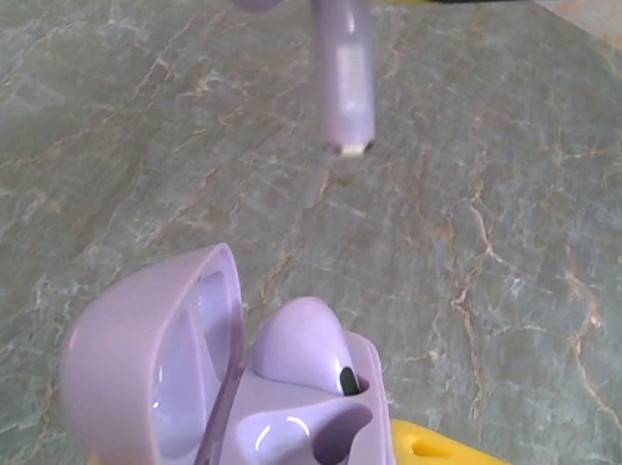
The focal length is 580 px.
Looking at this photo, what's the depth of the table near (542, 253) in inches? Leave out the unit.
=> 13.2
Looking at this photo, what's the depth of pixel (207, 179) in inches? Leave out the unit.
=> 11.7
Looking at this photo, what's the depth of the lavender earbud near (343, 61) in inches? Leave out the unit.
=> 2.4
